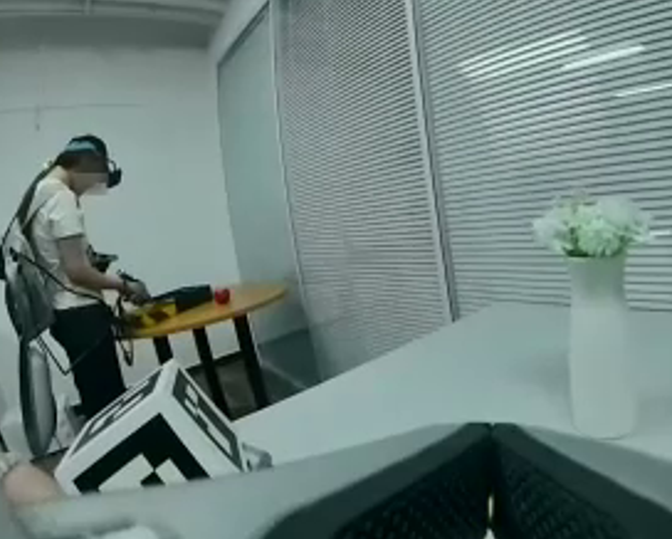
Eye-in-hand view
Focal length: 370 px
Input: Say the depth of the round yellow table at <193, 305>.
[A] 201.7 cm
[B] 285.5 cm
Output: A
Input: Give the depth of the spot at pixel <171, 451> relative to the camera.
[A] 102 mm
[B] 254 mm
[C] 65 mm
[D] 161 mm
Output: D
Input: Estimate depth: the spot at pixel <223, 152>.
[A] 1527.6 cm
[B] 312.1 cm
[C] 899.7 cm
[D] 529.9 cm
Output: B
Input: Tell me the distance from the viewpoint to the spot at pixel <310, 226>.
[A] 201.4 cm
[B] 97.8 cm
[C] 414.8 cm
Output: A
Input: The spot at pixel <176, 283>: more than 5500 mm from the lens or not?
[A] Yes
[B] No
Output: B
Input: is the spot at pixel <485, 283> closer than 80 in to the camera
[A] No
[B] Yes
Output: B
